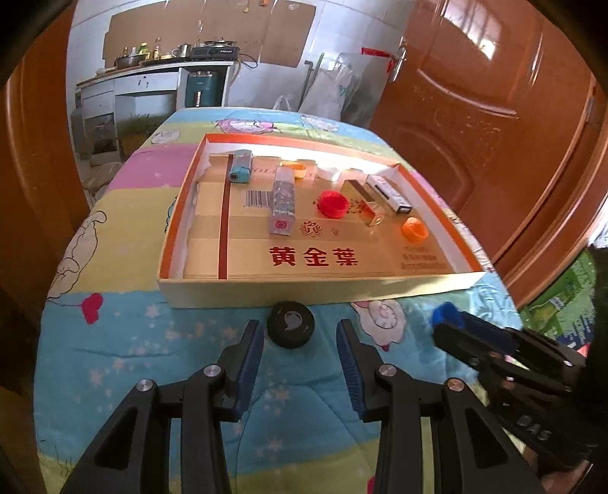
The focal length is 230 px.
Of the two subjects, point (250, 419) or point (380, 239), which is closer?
point (250, 419)

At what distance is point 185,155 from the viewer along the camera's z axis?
0.858ft

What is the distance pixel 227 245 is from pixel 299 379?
0.11 metres

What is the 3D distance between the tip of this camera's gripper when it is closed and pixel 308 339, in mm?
17

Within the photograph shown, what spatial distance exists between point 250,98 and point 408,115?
143.9 centimetres

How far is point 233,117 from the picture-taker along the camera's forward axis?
0.41 meters

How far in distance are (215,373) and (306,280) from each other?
0.08 metres

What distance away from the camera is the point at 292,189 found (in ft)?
0.67

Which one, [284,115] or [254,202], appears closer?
[254,202]

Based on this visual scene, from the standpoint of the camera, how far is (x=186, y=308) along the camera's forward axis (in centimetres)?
13.7

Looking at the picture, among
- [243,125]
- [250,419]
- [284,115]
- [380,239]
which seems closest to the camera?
[250,419]

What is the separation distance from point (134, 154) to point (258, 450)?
369 mm

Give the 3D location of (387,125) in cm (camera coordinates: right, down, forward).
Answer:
(37.2, -60.6, 83.1)

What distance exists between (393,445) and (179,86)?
1.76m

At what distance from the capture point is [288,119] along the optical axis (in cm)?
45.6

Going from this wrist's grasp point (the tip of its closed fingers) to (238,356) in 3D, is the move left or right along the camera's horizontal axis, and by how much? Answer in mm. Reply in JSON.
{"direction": "left", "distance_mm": 25}

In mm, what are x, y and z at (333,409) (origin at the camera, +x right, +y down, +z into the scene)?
(19, 87, 121)

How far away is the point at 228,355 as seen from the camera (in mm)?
88

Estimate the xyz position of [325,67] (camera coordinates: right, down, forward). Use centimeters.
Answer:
(19.6, -167.0, 143.5)

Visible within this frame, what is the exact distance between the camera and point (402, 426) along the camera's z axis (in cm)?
5.0

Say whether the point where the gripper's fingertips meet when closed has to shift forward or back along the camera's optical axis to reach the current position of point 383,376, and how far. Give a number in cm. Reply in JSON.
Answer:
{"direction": "back", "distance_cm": 5.8}

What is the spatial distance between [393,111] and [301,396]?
41.75 inches

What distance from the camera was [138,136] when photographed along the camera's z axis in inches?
46.52

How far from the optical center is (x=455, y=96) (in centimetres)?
47.8

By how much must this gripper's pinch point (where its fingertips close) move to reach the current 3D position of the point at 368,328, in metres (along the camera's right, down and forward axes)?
(0.050, 0.011, 0.033)

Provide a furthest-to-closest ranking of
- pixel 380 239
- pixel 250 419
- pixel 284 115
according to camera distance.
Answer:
1. pixel 284 115
2. pixel 380 239
3. pixel 250 419

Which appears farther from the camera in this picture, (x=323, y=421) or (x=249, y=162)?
(x=249, y=162)
